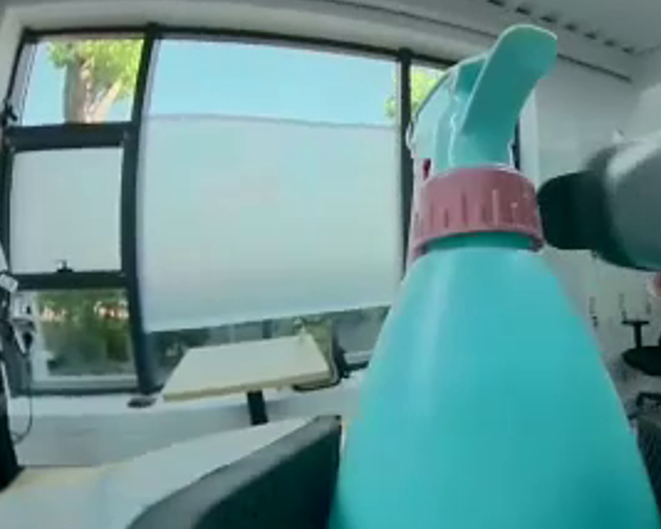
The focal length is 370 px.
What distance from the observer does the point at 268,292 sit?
8.338 feet

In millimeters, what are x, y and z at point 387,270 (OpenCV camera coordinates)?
(387, 45, 2626)

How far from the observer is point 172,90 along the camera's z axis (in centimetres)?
238.6

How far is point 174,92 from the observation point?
2.389 meters

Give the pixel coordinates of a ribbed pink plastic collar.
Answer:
(471, 208)

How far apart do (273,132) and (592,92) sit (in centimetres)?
248.8

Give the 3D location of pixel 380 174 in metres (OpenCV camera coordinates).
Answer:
(0.321, -0.626, 2.569)

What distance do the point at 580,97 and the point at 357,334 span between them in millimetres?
2525

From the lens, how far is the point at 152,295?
8.015ft

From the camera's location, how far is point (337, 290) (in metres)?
2.595

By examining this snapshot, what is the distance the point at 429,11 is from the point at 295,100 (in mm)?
1061

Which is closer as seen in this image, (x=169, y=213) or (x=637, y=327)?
(x=637, y=327)

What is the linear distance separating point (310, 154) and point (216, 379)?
5.135 ft

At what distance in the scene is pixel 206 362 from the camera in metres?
1.729

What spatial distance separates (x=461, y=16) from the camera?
2097 millimetres

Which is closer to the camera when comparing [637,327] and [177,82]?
[637,327]

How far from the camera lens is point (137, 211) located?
236.7cm
